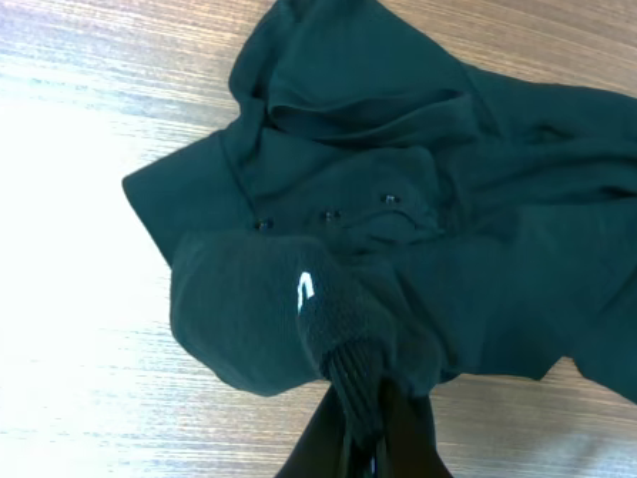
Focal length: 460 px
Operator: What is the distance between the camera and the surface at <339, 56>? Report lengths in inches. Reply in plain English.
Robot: Along the camera's viewing axis, the surface at <339, 56> is 12.6 in out.
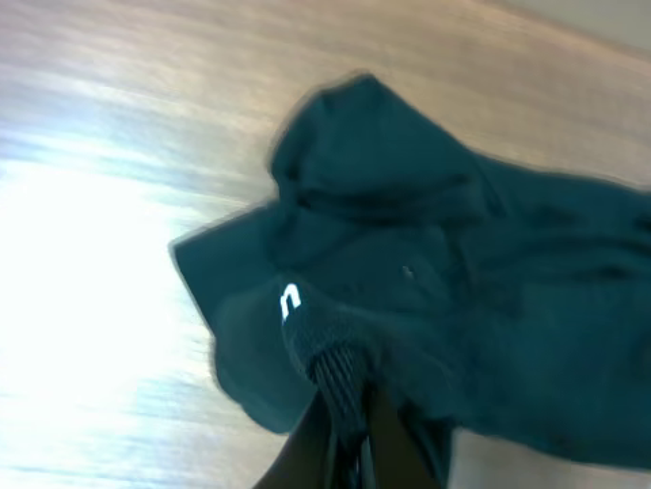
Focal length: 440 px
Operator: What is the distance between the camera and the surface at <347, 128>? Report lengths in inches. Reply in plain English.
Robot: Along the camera's viewing axis, the surface at <347, 128> is 13.8 in out.
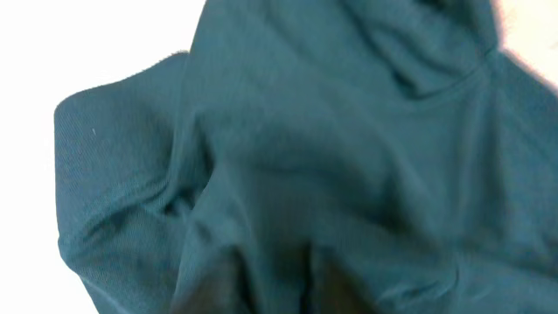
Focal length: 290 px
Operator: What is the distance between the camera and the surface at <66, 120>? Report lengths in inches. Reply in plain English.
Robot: Along the camera's viewing axis, the surface at <66, 120> is 5.7 in out.
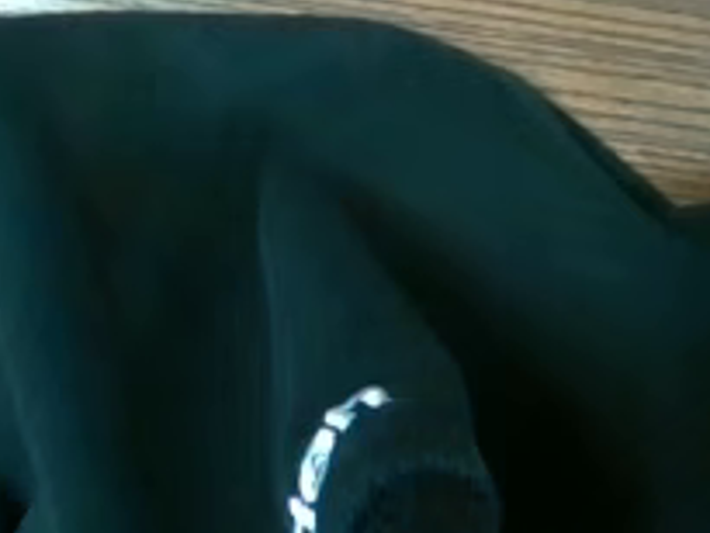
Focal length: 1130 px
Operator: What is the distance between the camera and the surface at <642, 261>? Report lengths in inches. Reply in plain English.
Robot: Along the camera's viewing axis, the surface at <642, 261> is 8.2 in out.
